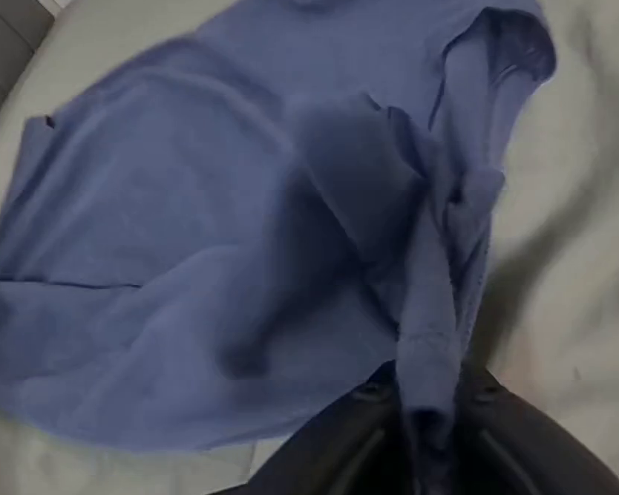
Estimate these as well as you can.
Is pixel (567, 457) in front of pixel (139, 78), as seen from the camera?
yes
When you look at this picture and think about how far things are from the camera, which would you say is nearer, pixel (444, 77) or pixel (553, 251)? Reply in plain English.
Pixel (553, 251) is closer to the camera.
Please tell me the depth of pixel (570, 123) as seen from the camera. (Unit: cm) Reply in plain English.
15.9 centimetres.
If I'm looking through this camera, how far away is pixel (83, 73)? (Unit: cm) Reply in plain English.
It's about 53.3 centimetres away.
